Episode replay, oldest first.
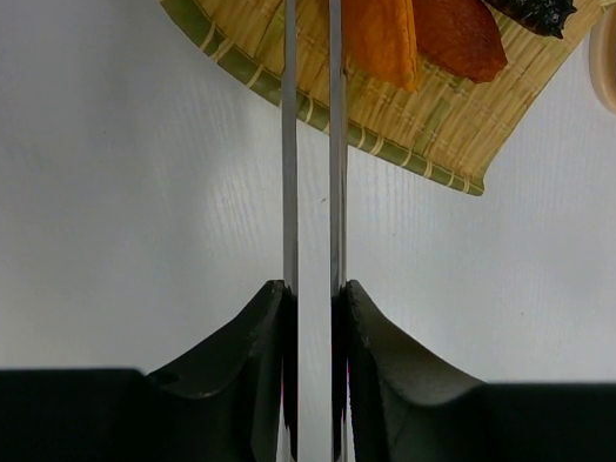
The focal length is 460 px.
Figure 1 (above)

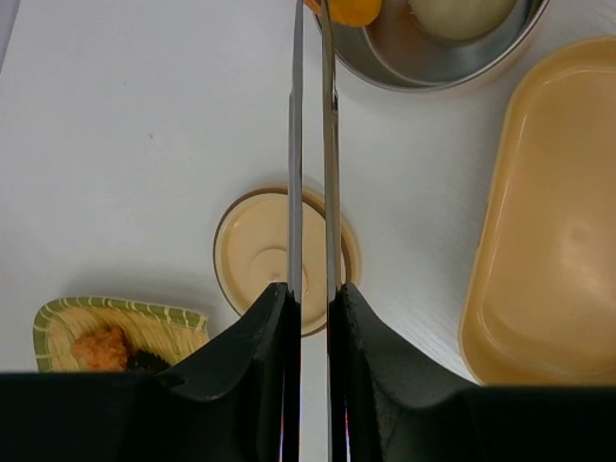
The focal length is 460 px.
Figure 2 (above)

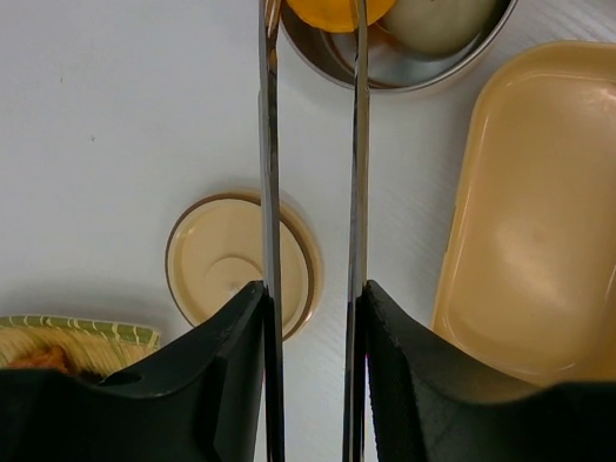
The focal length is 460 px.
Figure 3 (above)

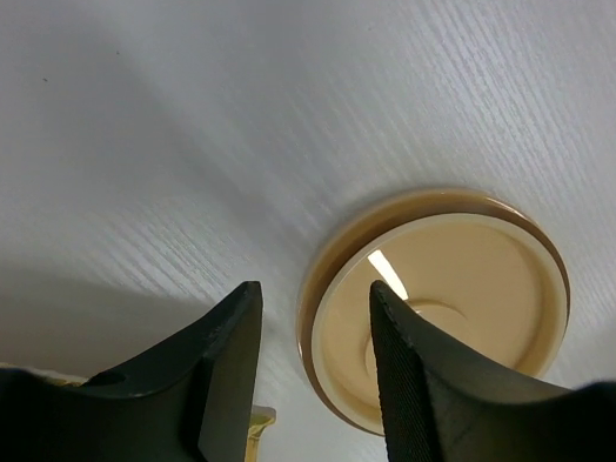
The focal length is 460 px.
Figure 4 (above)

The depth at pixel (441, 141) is 16.7 cm.
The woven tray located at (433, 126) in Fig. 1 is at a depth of 22.9 cm.
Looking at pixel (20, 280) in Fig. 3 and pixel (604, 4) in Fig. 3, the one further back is pixel (20, 280) in Fig. 3.
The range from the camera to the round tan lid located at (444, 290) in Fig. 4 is 17.8 cm.
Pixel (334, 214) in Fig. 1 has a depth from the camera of 26.0 cm.
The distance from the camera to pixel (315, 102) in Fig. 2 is 30.5 cm.
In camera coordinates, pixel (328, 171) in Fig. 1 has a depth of 24.7 cm.
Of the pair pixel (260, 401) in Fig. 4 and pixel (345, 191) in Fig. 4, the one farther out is pixel (260, 401) in Fig. 4.
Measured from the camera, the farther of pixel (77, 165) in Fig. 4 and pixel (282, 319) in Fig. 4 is pixel (282, 319) in Fig. 4.
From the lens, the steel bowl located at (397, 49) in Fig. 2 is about 26.9 cm away.
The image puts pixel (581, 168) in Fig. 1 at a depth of 30.2 cm.
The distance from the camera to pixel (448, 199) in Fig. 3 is 27.4 cm.
